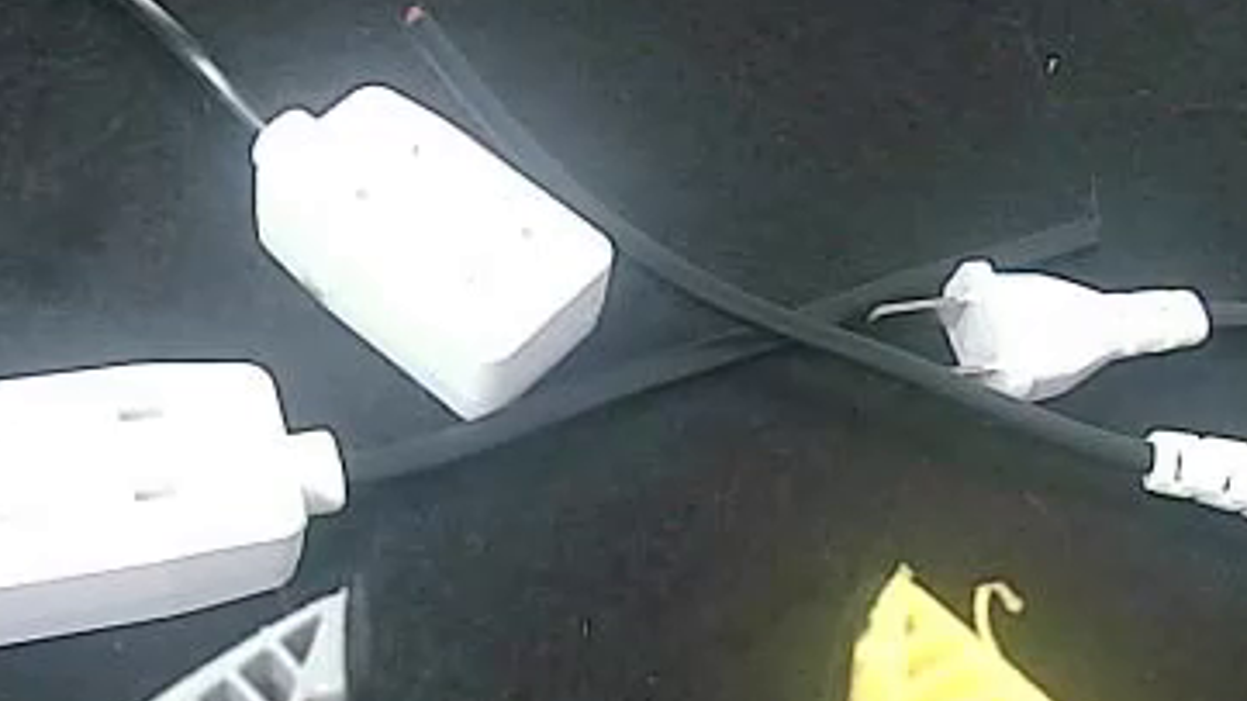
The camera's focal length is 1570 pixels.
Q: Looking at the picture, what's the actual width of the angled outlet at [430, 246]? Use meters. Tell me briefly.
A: Looks like 0.033 m.
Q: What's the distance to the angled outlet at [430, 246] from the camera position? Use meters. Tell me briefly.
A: The angled outlet at [430, 246] sits about 0.220 m away.
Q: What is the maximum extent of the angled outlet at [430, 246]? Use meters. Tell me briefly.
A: I'd guess 0.056 m.
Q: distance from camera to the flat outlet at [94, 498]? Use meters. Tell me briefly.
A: Close to 0.191 m.
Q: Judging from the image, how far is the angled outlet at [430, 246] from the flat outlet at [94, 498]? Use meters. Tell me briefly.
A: Just about 0.059 m.
